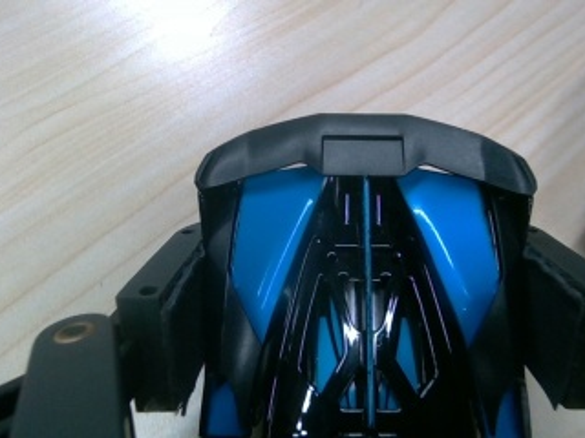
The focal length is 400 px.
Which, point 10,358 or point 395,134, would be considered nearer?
point 395,134

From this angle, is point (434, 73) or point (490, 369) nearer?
point (490, 369)

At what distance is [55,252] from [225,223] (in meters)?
0.077

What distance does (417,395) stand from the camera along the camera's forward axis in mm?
71

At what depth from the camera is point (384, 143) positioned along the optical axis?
0.242ft

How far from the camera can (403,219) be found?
0.074 meters

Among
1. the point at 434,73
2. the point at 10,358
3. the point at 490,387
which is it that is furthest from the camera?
the point at 434,73

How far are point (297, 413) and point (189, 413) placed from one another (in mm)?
31

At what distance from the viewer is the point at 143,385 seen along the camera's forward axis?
0.070 meters

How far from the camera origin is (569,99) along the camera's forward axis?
140mm

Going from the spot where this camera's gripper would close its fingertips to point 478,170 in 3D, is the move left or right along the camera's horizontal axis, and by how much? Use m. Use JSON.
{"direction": "right", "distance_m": 0.018}

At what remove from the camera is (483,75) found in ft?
0.479

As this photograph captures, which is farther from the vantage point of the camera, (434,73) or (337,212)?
(434,73)

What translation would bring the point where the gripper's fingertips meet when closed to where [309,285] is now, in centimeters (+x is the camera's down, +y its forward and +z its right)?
(0.5, -3.8, -1.3)

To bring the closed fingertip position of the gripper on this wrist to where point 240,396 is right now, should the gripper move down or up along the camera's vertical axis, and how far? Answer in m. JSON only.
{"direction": "down", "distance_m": 0.025}

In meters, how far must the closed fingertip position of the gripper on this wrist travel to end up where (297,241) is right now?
0.042

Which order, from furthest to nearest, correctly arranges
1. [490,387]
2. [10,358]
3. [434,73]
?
[434,73] > [10,358] > [490,387]

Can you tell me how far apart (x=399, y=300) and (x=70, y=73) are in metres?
0.151

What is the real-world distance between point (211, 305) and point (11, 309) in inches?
3.04

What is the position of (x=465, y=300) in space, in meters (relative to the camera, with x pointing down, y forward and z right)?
(0.015, 0.071, 0.032)

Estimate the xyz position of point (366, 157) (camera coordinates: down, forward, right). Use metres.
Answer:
(-0.011, 0.073, 0.014)

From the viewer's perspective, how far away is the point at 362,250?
74 millimetres

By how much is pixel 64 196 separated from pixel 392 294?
11.3cm

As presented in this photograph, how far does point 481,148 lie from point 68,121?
0.139 m

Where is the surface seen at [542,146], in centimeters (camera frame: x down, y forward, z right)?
(-2.5, 13.2, 8.7)

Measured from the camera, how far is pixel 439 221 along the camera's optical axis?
2.86 inches

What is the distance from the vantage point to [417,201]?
0.240ft
